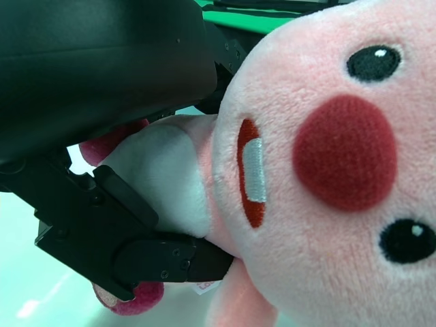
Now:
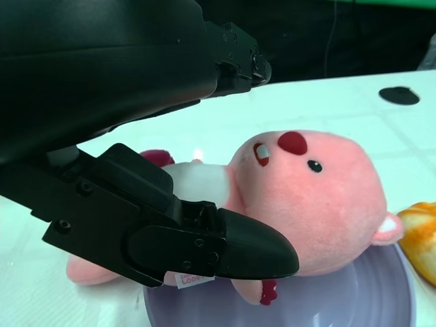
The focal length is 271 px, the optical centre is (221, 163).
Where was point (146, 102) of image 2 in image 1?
on the gripper
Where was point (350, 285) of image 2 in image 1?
out of view
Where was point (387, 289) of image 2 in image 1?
out of view
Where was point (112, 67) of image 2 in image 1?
on the gripper
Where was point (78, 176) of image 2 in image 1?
on the gripper
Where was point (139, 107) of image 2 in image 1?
on the gripper
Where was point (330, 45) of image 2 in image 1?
out of view
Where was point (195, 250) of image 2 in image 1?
on the gripper
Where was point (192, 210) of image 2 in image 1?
on the gripper
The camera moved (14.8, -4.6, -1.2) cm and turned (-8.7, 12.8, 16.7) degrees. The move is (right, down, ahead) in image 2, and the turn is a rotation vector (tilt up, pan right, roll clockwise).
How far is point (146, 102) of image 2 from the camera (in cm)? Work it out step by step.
Same point in image 1: it moves with the camera, so can't triangulate
Depth ≈ 7.1 cm
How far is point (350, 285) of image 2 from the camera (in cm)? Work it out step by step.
Same point in image 1: out of view, so can't triangulate
Depth ≈ 21.3 cm
